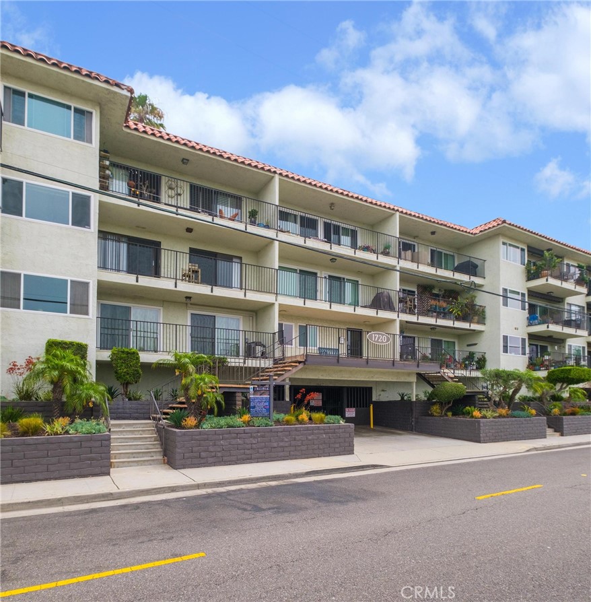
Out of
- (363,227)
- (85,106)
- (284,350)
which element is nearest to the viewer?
(85,106)

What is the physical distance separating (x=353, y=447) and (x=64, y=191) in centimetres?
1186

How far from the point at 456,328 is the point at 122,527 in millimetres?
24250

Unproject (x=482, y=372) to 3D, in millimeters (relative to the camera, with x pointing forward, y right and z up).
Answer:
(22125, 8183, -3129)

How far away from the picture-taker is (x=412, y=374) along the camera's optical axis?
77.9ft

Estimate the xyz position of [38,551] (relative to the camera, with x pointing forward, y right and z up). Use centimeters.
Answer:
(621, -315, -306)

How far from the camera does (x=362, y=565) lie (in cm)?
558

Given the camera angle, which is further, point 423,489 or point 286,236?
point 286,236

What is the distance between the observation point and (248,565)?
220 inches

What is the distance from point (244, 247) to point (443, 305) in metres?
12.4

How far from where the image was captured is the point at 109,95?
1636 centimetres

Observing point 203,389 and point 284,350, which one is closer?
point 203,389

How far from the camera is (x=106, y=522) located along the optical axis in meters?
7.62

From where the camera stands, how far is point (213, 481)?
1076cm

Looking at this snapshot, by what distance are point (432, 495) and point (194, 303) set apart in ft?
44.6

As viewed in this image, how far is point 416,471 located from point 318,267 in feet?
44.9

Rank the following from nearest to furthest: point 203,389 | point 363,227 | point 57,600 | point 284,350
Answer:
point 57,600 < point 203,389 < point 284,350 < point 363,227

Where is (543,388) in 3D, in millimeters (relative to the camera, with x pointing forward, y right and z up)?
(24047, 11768, -4136)

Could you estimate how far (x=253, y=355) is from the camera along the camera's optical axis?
20391mm

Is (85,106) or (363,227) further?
(363,227)

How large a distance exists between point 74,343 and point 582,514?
13.2m

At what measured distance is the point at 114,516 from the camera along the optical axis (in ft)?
26.1

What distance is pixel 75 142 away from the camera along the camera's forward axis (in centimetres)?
1636
